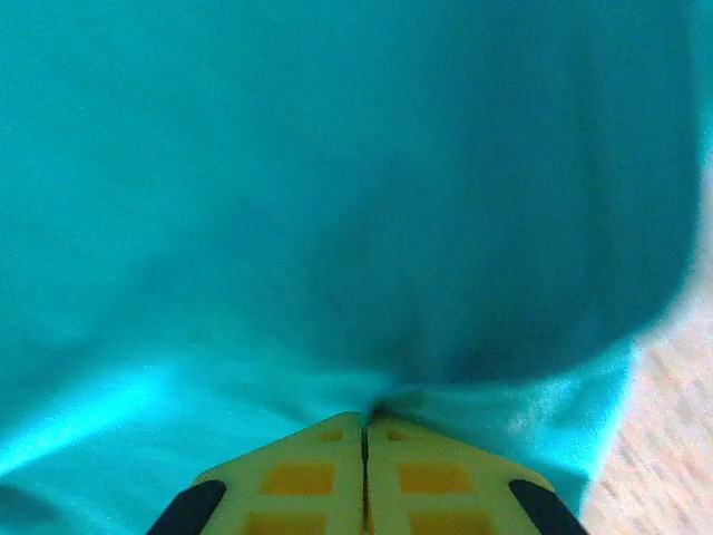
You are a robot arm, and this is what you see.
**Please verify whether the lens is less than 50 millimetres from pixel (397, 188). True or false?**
false

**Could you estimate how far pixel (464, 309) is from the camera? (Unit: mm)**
95

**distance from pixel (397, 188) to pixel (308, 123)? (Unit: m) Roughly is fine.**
0.02

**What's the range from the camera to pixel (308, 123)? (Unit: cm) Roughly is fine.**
8

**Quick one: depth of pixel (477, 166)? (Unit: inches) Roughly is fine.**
3

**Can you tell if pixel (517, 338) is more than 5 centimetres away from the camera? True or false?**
true

